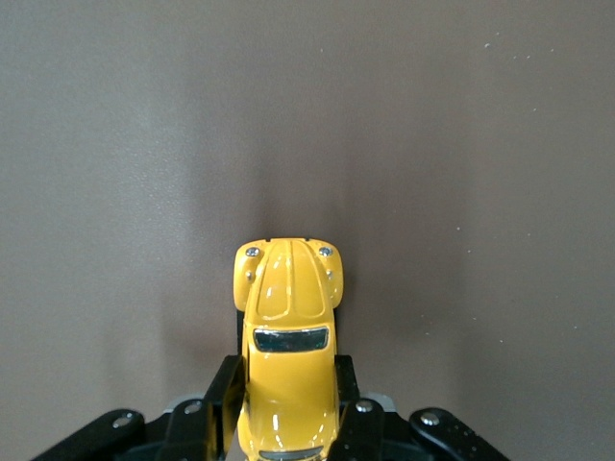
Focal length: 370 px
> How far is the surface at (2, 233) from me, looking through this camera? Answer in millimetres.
Estimated at 158 millimetres.
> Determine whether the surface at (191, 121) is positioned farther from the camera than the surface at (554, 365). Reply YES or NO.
NO.
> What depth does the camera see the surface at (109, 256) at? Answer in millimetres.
165 millimetres or so.
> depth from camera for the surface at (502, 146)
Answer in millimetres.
Somewhere near 189 millimetres.
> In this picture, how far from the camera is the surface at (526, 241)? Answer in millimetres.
Depth: 195 millimetres.
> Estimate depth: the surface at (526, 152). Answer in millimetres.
Estimated at 191 millimetres.
